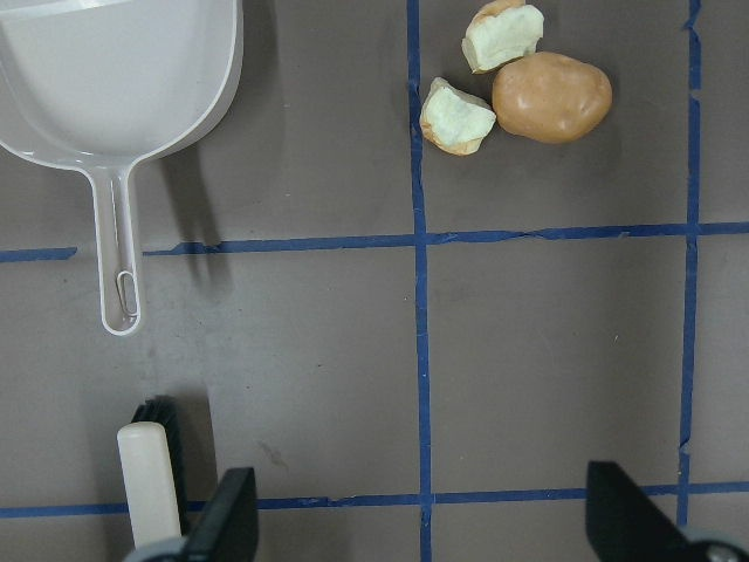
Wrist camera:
- the potato @ x=550, y=96 side-to-side offset (inches; count left as positive): -4.8
